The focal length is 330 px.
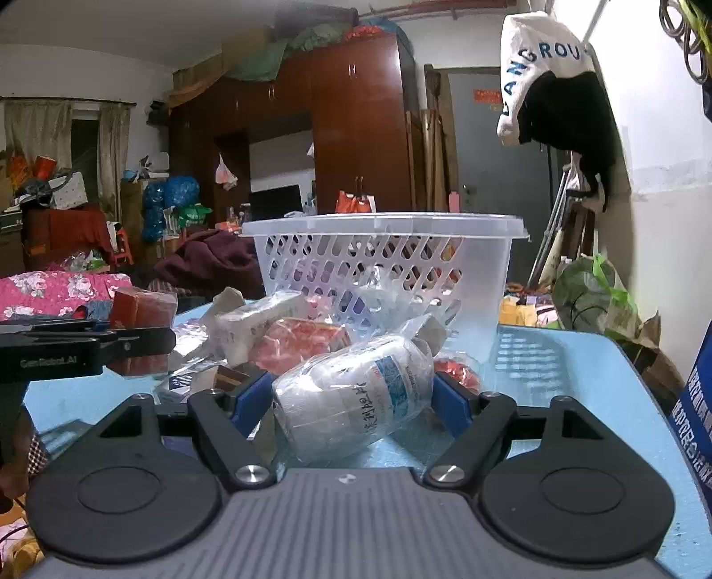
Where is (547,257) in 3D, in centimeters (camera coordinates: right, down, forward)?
(107.1, -21.9, 159.3)

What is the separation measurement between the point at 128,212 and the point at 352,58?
111.55 inches

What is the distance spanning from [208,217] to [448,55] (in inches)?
110.90

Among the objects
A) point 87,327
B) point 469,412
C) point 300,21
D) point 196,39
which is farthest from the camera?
point 196,39

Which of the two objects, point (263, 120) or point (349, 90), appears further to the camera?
point (263, 120)

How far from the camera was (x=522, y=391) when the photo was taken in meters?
0.231

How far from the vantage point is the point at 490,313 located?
26.0cm

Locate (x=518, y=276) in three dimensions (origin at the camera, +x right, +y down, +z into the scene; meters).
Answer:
(1.327, -0.167, 2.431)

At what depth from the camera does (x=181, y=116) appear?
9.747ft

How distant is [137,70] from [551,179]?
15.282 feet

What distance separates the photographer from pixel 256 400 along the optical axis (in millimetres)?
109

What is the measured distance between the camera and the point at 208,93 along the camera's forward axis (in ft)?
9.040

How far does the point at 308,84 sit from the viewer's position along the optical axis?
2.369 meters

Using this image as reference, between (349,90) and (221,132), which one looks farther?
(221,132)

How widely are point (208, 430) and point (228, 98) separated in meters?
3.509

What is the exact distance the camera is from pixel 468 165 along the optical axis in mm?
2390

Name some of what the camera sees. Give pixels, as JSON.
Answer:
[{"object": "white box", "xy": [263, 321]}]

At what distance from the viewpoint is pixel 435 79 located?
96.00 inches
